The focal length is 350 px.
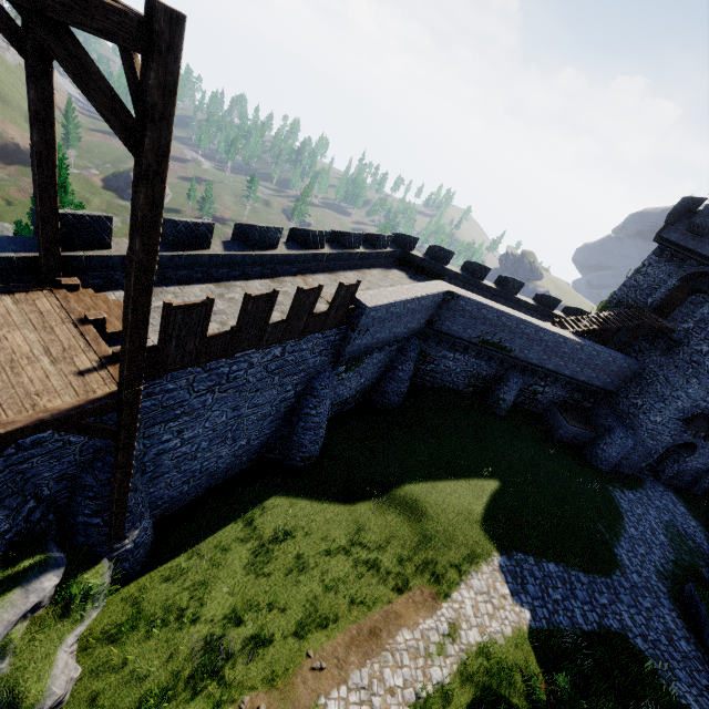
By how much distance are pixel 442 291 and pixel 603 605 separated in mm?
16223

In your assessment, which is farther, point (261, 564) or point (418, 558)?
point (418, 558)

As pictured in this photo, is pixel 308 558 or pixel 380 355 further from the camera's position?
pixel 380 355

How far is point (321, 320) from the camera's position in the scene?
507 inches

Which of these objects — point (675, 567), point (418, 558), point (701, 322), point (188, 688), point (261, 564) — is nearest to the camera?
point (188, 688)

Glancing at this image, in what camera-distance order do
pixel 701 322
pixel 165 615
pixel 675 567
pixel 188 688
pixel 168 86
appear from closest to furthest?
pixel 168 86 < pixel 188 688 < pixel 165 615 < pixel 675 567 < pixel 701 322

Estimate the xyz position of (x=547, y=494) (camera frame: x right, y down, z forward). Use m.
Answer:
(11.04, 8.01, 20.25)

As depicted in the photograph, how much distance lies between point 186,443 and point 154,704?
21.1 feet

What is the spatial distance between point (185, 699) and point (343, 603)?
526cm

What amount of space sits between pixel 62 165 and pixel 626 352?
35.2m

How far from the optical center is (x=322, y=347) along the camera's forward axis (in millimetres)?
14430

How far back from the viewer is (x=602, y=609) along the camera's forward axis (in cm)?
1547

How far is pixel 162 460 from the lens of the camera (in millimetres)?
11320

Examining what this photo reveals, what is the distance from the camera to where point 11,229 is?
171 ft

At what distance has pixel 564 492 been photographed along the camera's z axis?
2105cm

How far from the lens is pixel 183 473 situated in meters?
12.8

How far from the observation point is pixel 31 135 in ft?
21.6

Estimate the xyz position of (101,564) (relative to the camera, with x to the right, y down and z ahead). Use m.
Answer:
(-7.11, 5.89, 9.95)

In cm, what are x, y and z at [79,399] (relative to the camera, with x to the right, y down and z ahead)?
(-500, 82, 644)

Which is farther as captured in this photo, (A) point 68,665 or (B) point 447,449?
(B) point 447,449

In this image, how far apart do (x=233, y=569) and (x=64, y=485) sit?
6.30m

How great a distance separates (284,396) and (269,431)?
2346mm

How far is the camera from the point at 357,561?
14078mm
